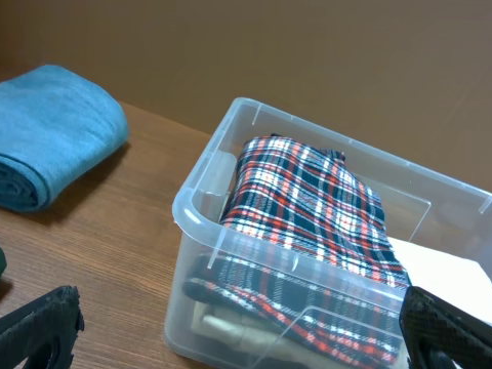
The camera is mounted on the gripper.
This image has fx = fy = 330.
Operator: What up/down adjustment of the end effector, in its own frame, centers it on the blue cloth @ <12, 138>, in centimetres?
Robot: Move the gripper 3.0 centimetres down.
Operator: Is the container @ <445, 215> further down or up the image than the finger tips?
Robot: The container @ <445, 215> is further up in the image.
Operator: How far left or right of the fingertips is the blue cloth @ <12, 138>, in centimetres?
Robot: Just about 22.8 centimetres left.
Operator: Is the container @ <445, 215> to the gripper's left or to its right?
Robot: Going by the photo, right.
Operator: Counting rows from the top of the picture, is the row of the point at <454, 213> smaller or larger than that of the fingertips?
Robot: The row number is smaller for the point at <454, 213>.
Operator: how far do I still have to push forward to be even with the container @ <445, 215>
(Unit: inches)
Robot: 12.3 inches more.
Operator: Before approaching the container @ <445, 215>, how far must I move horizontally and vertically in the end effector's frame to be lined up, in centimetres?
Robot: It's 27.1 centimetres right and 16.2 centimetres down in the gripper's frame.
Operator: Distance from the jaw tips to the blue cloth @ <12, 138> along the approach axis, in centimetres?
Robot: 24.0 centimetres forward.
